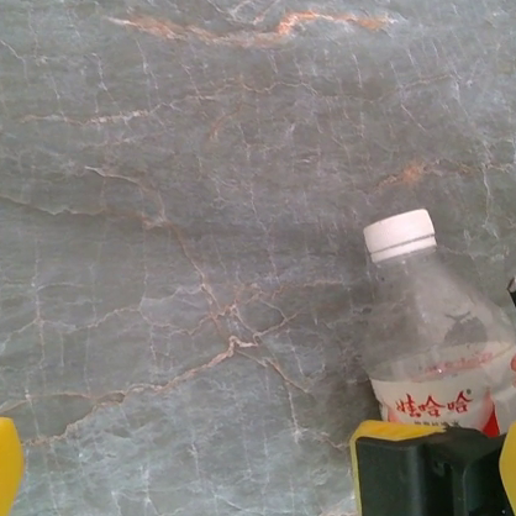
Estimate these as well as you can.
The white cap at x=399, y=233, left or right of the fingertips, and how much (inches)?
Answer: 2.5 inches right
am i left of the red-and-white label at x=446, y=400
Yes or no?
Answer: Yes
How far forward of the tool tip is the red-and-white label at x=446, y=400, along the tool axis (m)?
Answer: 0.087 metres
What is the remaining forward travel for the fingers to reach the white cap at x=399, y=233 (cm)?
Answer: 13.9 centimetres
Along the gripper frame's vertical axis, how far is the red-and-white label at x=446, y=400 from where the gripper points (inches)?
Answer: 2.6 inches down
